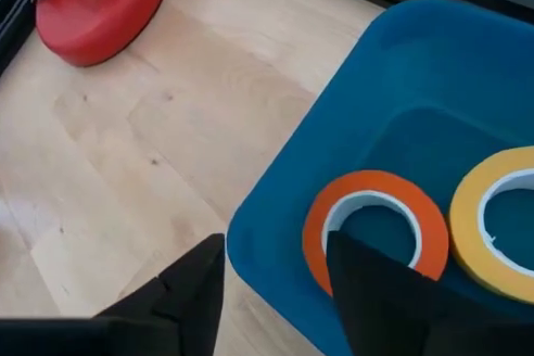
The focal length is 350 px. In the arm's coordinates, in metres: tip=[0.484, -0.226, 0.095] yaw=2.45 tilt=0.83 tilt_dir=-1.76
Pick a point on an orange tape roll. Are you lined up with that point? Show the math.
Orange tape roll: at (377, 229)
Going straight down, the gripper lands at: (340, 272)
Gap right in the image ≈ 0.020 m
Gap up in the image ≈ 0.020 m
Image right, in the arm's axes = (cos(yaw), sin(yaw)) = (cos(2.45), sin(2.45)) = (-0.770, 0.638)
Image up, in the arm's axes = (-sin(yaw), cos(yaw)) = (-0.638, -0.770)
Move = gap right × image right + gap up × image up = 0.020 × (-0.770, 0.638) + 0.020 × (-0.638, -0.770) = (-0.028, -0.003) m
Goal = tip + move = (0.484, -0.226) + (-0.028, -0.003) = (0.456, -0.229) m
Length of the move = √((-0.028)² + (-0.003)²) = 0.028 m
Lined up (within 0.02 m)? 0.028 ≥ 0.02, so no
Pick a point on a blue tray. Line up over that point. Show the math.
Blue tray: at (328, 151)
Going straight down, the gripper lands at: (340, 272)
Gap right in the image ≈ 0.005 m, ignoring height (the point only appears left of the landing spot because of the viewpoint)
Gap up in the image ≈ 0.055 m
Image right, in the arm's axes = (cos(yaw), sin(yaw)) = (cos(2.45), sin(2.45)) = (-0.770, 0.638)
Image up, in the arm's axes = (-sin(yaw), cos(yaw)) = (-0.638, -0.770)
Move = gap right × image right + gap up × image up = 0.005 × (-0.770, 0.638) + 0.055 × (-0.638, -0.770) = (-0.039, -0.039) m
Goal = tip + move = (0.484, -0.226) + (-0.039, -0.039) = (0.445, -0.265) m
Length of the move = √((-0.039)² + (-0.039)²) = 0.055 m
Already lined up (within 0.02 m)? 0.055 ≥ 0.02, so no
